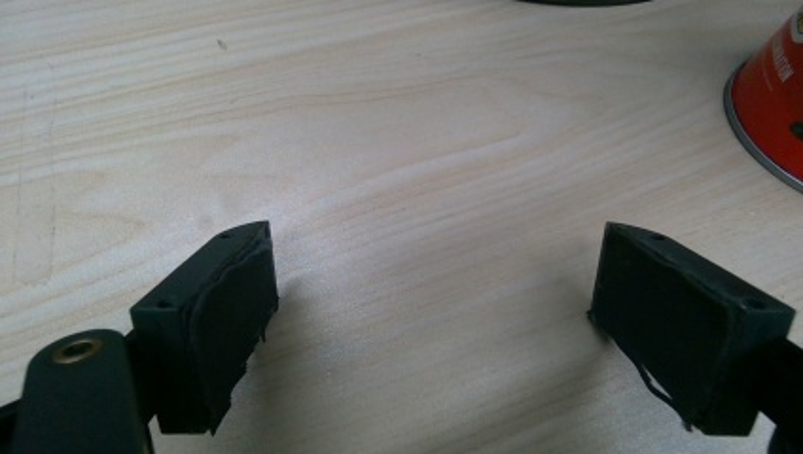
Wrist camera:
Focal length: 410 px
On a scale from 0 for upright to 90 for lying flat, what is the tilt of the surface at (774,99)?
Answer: 5°
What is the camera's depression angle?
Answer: 61°
